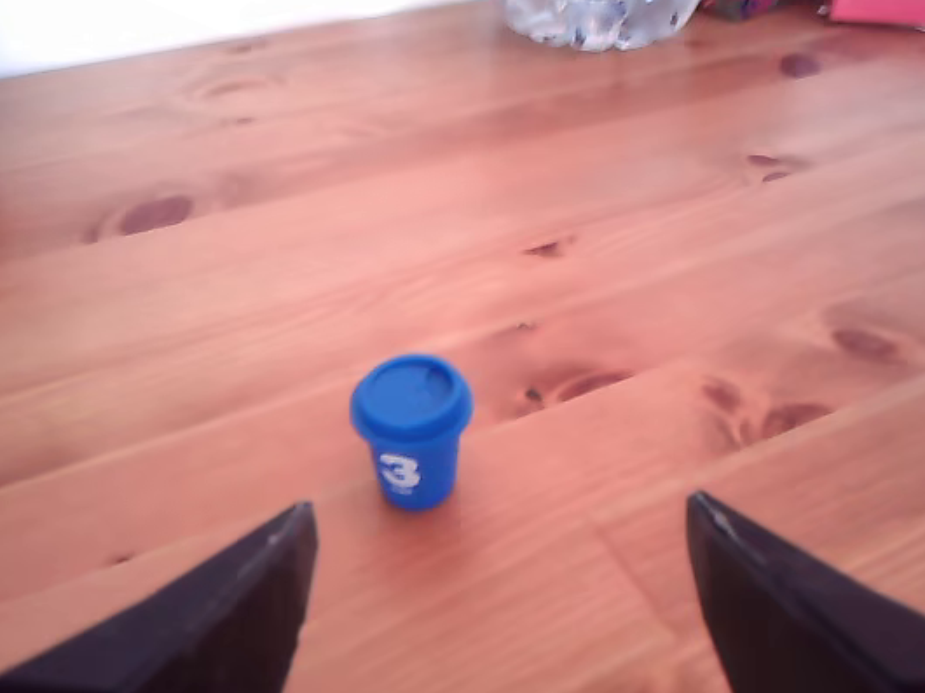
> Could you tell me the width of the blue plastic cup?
Close to 3.2 cm.
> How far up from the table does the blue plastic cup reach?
It stands 4.3 cm high.
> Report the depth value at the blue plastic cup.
Around 22.8 cm.
